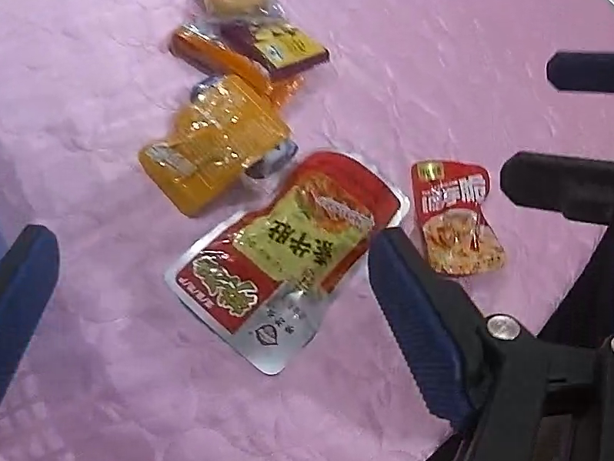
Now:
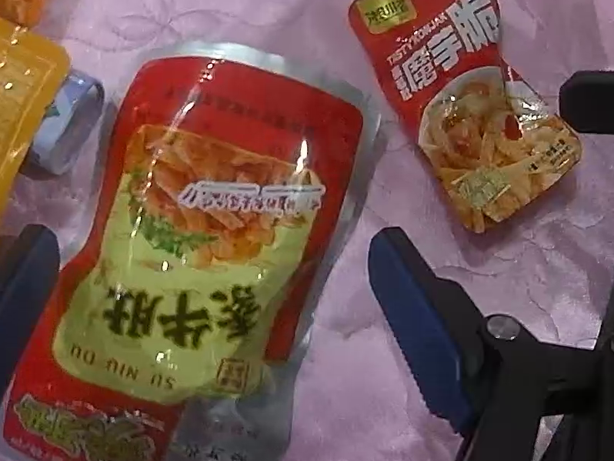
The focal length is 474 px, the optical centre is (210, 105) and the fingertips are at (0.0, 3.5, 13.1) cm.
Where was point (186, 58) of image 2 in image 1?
[336, 153]
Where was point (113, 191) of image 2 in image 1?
[287, 190]
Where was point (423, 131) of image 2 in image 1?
[427, 226]
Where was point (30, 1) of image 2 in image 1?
[273, 103]
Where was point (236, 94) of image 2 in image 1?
[352, 172]
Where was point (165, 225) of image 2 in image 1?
[307, 205]
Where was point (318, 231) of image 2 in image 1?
[366, 240]
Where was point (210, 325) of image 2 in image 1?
[309, 251]
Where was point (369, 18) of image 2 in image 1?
[421, 172]
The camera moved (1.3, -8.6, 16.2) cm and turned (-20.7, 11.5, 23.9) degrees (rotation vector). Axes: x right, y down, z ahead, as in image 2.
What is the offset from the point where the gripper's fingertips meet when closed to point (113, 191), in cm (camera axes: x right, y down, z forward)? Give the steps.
In image 1: (287, 190)
Lens distortion: small
Without the rotation = (287, 190) rotated by (20.7, -11.5, -23.9) degrees = (185, 3)
Parallax in y = 3 - 191 = -188 px
Pixels from centre = 3 - 105 = -102 px
Depth = (focal length × move down - pixels from centre × move ahead) / parallax = (474 × (-8.6) - (-102) × 16.2) / (-188) = (-4076.4 - (-1652.4)) / (-188) = -2424 / (-188) = 12.9 cm
Right of the camera = (x - centre x) × depth / focal length = (113 - 210) × 12.9 / 474 = -2.6 cm
Down from the camera = (y - centre y) × depth / focal length = (191 - 105) × 12.9 / 474 = 2.3 cm
Offset = (right, down, depth) - fingertips = (-2.6, 2.3, 12.9) - (0.0, 3.5, 13.1) = (-2.6, -1.2, -0.2) cm
Between the fingers? maybe
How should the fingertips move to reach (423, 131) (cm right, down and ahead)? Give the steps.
In image 1: (427, 226)
Lens distortion: significant, but it mostly cancels in the depth
Without the rotation = (427, 226) rotated by (20.7, -11.5, -23.9) degrees = (316, -19)
Parallax in y = -19 - 131 = -150 px
Pixels from centre = -19 - 105 = -124 px
Depth = (focal length × move down - pixels from centre × move ahead) / parallax = (474 × (-8.6) - (-124) × 16.2) / (-150) = (-4076.4 - (-2008.8)) / (-150) = -2067.6 / (-150) = 13.8 cm
Right of the camera ≈ 6.7 cm
Down from the camera ≈ 0.8 cm
Offset = (right, down, depth) - fingertips = (6.7, 0.8, 13.8) - (0.0, 3.5, 13.1) = (6.7, -2.7, 0.7) cm
Between the fingers? no
